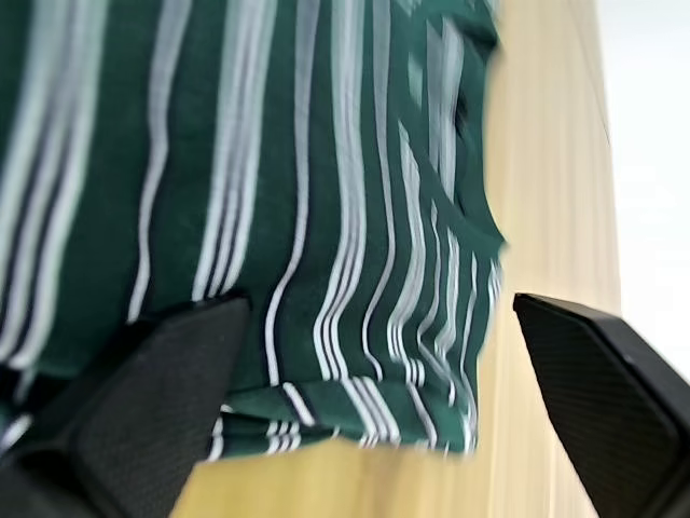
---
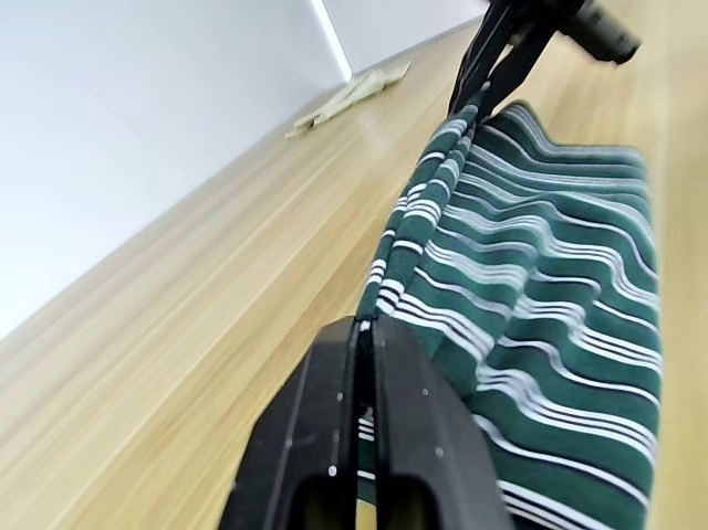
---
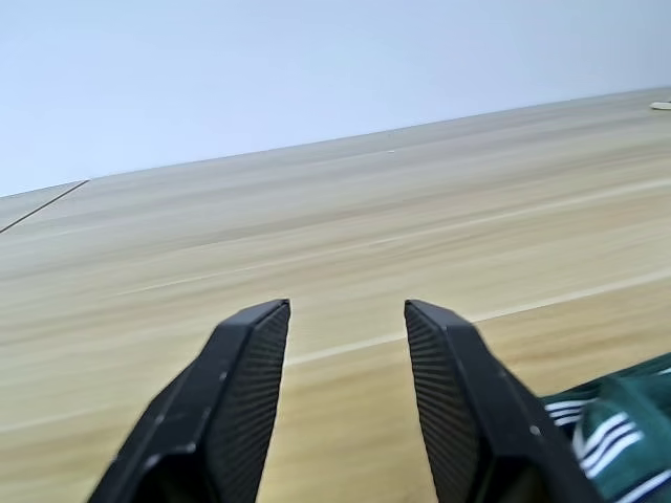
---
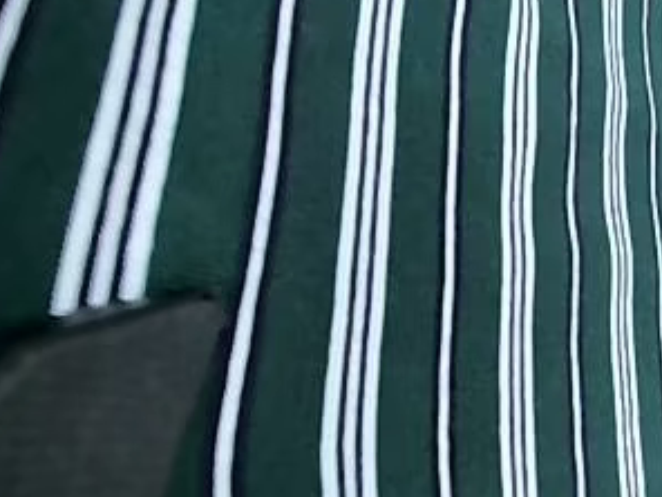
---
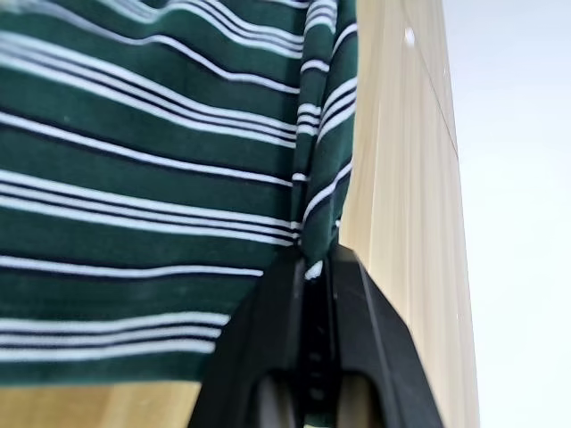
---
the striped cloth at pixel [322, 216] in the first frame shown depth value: 11.9 centimeters
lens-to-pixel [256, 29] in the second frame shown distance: 80.1 centimeters
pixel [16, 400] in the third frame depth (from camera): 18.4 centimeters
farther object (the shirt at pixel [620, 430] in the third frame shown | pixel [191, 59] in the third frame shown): Pixel [191, 59] in the third frame shown
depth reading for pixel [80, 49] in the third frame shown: 46.9 centimeters
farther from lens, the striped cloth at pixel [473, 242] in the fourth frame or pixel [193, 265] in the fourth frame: The striped cloth at pixel [473, 242] in the fourth frame
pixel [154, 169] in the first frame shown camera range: 8.7 centimeters
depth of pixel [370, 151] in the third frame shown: 51.8 centimeters
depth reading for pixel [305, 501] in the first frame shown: 11.2 centimeters
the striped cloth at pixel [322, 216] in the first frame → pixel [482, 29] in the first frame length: 25.0 centimeters
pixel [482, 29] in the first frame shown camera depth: 25.9 centimeters
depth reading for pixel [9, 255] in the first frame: 7.0 centimeters
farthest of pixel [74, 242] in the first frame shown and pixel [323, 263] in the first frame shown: Pixel [323, 263] in the first frame shown
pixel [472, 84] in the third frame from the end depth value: 58.7 centimeters
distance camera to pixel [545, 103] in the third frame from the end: 62.6 centimeters
